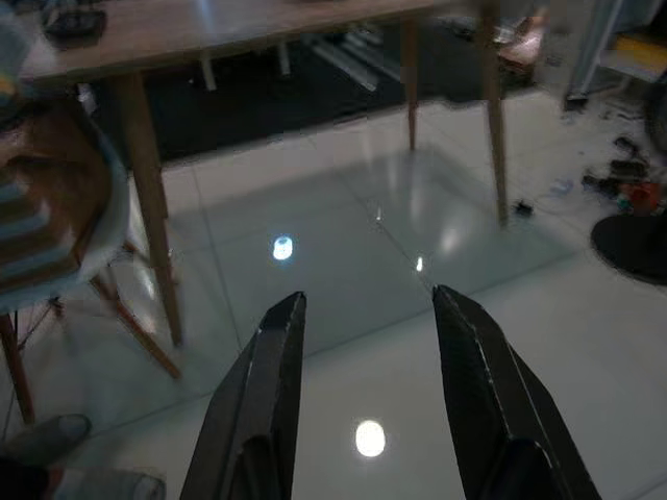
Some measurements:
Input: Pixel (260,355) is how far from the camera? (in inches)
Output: 3.1 inches
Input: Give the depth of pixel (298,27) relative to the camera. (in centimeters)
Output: 72.9 centimeters
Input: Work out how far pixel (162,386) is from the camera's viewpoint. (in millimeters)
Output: 958 millimeters
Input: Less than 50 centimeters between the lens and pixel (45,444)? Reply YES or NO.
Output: NO
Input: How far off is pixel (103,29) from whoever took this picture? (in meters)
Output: 0.801 meters
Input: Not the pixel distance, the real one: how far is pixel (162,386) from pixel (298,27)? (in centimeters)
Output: 80.4 centimeters
